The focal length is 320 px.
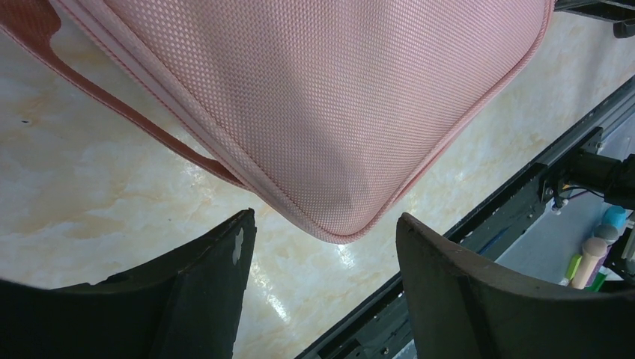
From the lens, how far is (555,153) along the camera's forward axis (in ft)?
1.799

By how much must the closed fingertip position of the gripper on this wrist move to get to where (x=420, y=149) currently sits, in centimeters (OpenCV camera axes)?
(5.6, -3.7, 3.6)

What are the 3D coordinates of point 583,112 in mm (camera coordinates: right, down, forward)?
(454, -117, 556)

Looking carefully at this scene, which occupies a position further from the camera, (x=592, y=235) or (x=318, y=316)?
(x=592, y=235)

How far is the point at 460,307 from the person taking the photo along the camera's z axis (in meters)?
0.077

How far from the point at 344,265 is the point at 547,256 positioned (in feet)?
2.065

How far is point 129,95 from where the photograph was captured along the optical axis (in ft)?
0.585

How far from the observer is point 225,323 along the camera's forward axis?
0.109 metres

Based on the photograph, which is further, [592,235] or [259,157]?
[592,235]

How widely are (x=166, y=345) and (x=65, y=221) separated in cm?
16.2

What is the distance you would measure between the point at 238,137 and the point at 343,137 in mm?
48

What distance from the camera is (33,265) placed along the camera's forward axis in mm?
183

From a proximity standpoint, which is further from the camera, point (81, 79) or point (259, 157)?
point (81, 79)

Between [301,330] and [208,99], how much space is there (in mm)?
297

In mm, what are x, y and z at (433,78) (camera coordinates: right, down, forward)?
(57, -52, 168)

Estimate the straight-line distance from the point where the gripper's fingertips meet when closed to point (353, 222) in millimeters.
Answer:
30

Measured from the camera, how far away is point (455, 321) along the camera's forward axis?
0.081m

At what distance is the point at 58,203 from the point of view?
0.585 ft

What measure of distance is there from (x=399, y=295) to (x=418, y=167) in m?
0.291

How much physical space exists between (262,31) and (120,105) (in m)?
0.107

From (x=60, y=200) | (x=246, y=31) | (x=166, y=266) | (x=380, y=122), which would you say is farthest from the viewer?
(x=60, y=200)

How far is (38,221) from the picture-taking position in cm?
17.6

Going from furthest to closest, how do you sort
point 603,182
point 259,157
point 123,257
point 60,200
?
1. point 603,182
2. point 123,257
3. point 60,200
4. point 259,157

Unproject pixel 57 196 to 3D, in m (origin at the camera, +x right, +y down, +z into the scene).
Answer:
(-0.147, 0.009, 0.177)

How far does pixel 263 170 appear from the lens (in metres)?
0.135

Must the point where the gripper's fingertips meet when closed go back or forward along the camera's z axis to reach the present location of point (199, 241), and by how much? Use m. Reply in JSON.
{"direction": "back", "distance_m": 0.044}

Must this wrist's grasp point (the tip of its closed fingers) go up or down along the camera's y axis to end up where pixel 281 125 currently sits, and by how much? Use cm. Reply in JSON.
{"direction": "up", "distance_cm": 4.1}
